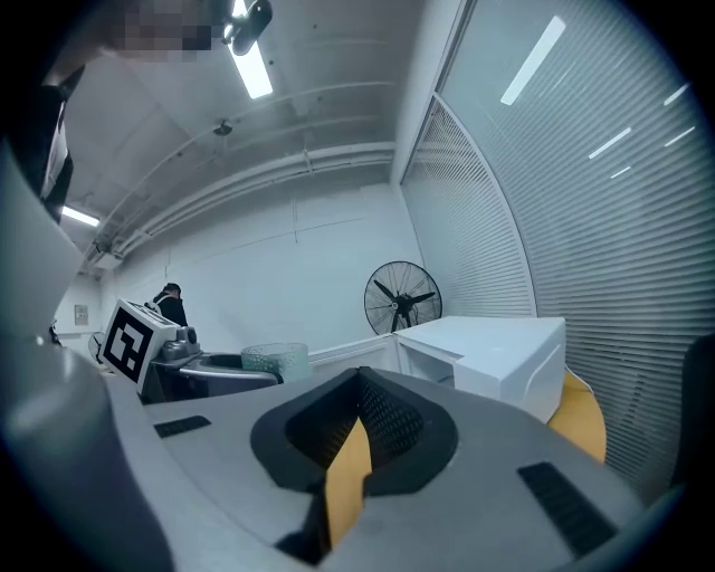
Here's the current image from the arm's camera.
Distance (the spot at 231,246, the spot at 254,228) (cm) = 39
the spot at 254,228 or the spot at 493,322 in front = spot at 493,322
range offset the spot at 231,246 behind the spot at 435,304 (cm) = 62
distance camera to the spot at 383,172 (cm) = 205
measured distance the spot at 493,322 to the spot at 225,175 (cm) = 304
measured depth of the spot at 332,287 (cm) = 184
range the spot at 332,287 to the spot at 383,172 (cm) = 169
